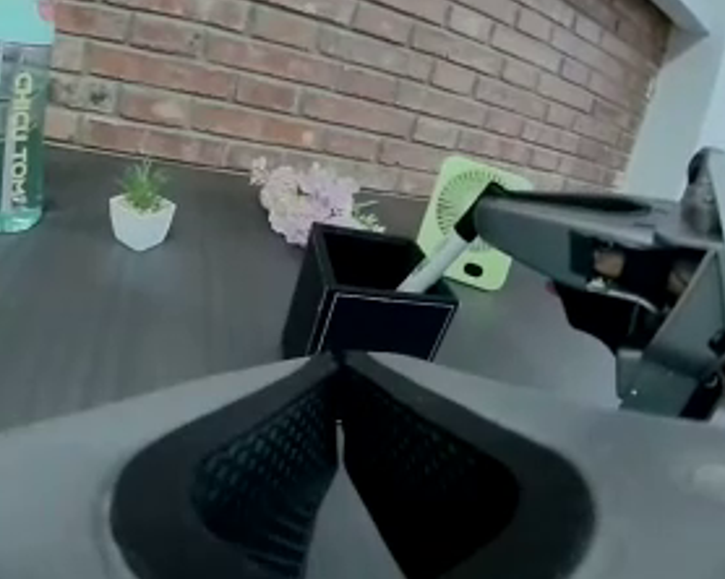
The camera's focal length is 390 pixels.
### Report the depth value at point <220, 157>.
~25.4 in

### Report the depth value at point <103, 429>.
~3.0 in

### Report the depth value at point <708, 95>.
~33.3 in

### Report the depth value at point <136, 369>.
~11.2 in

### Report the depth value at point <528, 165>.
~37.0 in

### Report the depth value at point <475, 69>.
~28.5 in

